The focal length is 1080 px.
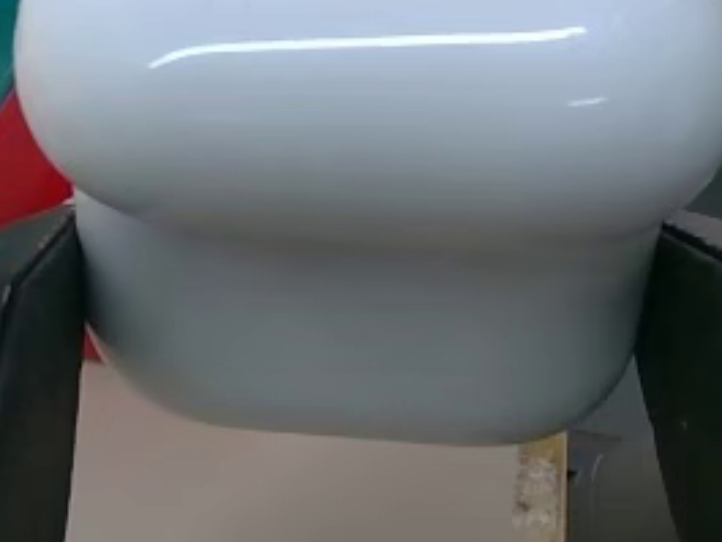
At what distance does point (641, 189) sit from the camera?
7.4 cm

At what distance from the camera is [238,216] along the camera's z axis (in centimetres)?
7.6

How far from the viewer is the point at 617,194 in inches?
2.92

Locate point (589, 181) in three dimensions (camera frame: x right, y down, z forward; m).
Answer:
(0.015, -0.006, 0.074)

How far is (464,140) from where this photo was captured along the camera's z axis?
0.072 m

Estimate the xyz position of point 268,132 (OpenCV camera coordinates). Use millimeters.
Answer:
(-6, -9, 72)

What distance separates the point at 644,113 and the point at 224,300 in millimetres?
36

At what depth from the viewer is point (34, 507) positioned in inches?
3.09

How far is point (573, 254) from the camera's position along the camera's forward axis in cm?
8.7

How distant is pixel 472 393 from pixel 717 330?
21mm

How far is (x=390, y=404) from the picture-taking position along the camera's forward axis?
0.313 ft

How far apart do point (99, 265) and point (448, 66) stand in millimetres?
37

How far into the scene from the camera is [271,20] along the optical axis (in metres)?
0.071

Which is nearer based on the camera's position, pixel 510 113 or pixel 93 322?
pixel 510 113

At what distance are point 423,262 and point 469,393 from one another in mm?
15

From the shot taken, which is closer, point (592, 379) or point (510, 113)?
point (510, 113)

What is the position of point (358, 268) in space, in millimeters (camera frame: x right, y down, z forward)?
(0, 0, 86)

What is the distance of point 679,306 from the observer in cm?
9.0
